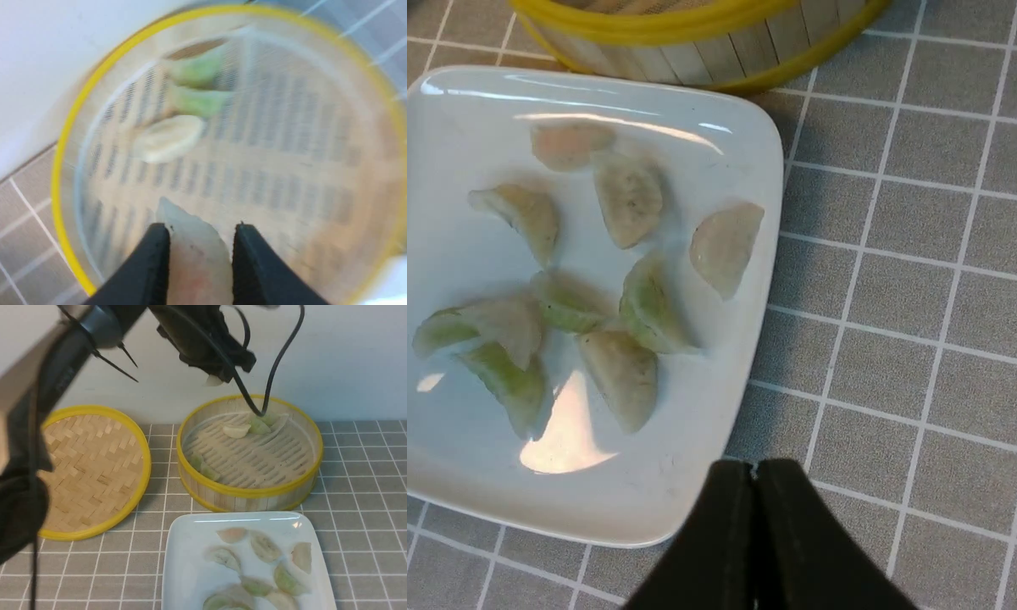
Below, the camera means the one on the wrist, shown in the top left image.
which is deeper point (387, 160) or the pale dumpling at (196, 258)
A: the pale dumpling at (196, 258) B: point (387, 160)
B
Figure out whether point (45, 143) or point (271, 278) is nearer the camera.
A: point (271, 278) B: point (45, 143)
A
From the camera, how far is point (89, 99)?
A: 12.7 inches B: 19.9 inches
A
What's the camera depth reading for point (189, 29)?
A: 12.8 inches B: 8.6 inches C: 19.1 inches
A
What's the range from the camera to point (60, 24)?
A: 5.1 inches B: 19.4 inches C: 10.0 inches
C
What is the depth value of point (247, 92)?
A: 13.7 inches B: 25.9 inches
A
